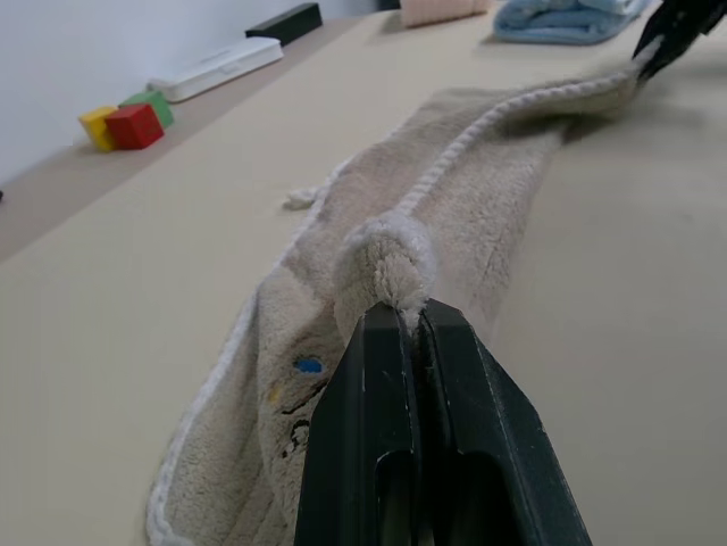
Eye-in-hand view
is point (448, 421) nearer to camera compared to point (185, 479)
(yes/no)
yes
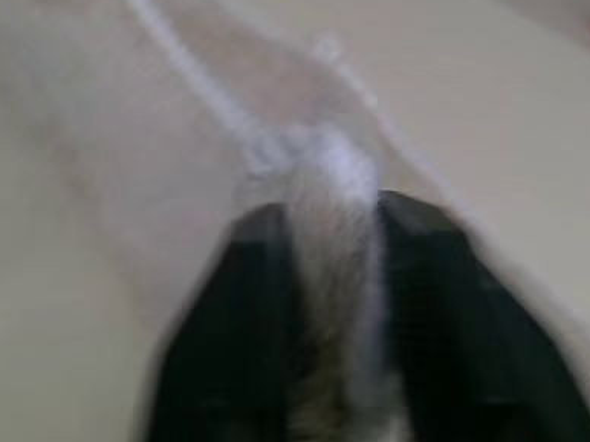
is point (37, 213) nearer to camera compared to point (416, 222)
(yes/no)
no
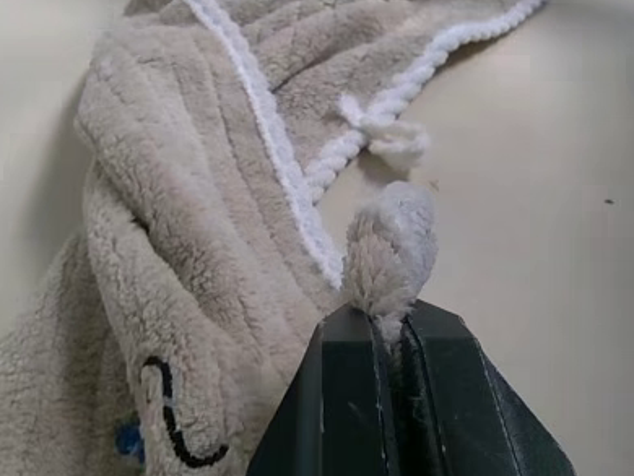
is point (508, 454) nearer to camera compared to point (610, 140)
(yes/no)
yes
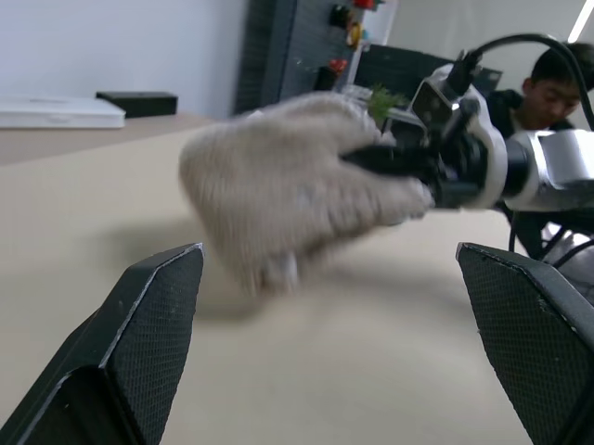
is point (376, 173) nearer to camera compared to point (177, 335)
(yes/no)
no
